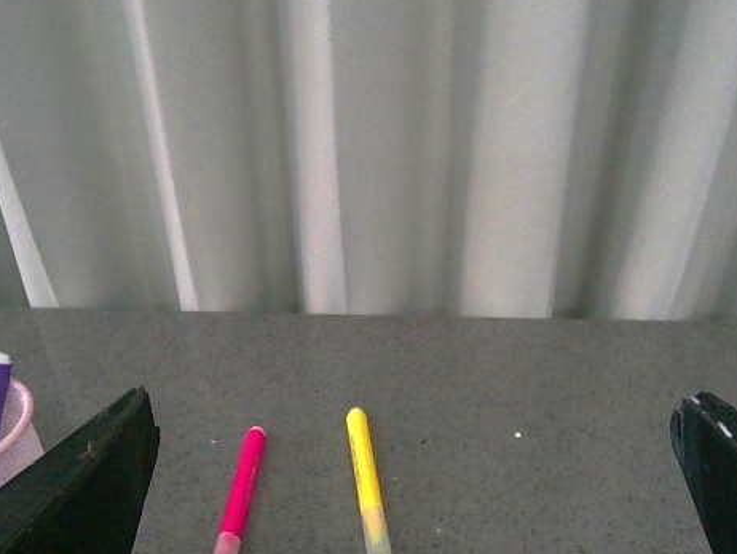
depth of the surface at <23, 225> About 23.8 inches
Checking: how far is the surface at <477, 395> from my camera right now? About 21.3 inches
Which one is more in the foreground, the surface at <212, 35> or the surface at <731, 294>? The surface at <212, 35>
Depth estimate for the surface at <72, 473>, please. About 3.0 inches
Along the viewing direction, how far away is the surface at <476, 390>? About 21.6 inches
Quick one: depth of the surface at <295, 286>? About 26.6 inches
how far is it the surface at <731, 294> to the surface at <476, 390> About 13.1 inches
